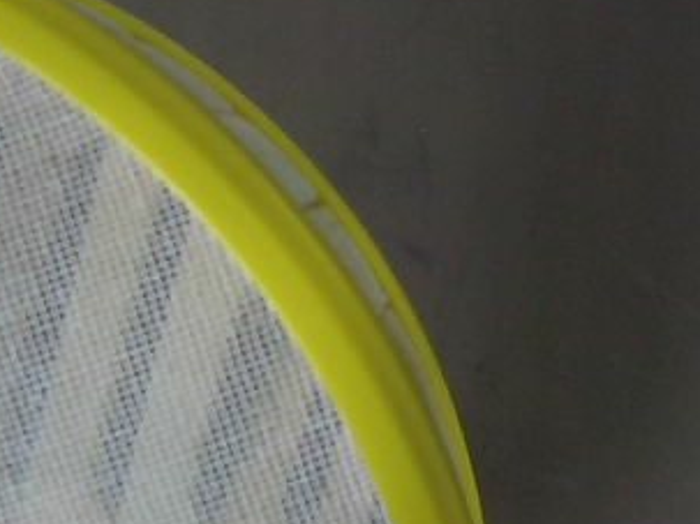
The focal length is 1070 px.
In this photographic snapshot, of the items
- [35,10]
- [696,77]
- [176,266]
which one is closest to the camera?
[35,10]

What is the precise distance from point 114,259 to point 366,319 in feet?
0.159

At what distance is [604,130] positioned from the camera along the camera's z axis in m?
0.296

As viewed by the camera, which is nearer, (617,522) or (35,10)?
(35,10)

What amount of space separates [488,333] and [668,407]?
0.056 metres

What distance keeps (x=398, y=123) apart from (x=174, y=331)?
0.162 m

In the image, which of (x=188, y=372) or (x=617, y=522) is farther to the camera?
(x=617, y=522)

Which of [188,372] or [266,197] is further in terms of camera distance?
[188,372]

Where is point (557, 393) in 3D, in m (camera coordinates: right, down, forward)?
(0.060, 0.038, 0.307)

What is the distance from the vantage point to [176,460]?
0.501 feet

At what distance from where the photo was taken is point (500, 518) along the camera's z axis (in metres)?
0.313

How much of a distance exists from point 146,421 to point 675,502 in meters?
0.205

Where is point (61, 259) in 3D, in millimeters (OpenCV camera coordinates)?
(-40, 0, 150)

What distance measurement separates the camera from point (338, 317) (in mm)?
113

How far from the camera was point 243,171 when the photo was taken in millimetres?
113

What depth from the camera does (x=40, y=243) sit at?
5.92 inches

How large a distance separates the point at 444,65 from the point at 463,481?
0.607 feet

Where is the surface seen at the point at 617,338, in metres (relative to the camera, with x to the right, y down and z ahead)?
(0.077, 0.022, 0.304)

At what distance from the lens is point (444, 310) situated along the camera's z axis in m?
0.305

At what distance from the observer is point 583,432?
1.011 feet

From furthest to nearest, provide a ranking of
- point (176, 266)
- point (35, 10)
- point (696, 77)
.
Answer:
1. point (696, 77)
2. point (176, 266)
3. point (35, 10)

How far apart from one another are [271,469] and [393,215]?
161 mm

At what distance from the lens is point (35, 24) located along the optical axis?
112 millimetres
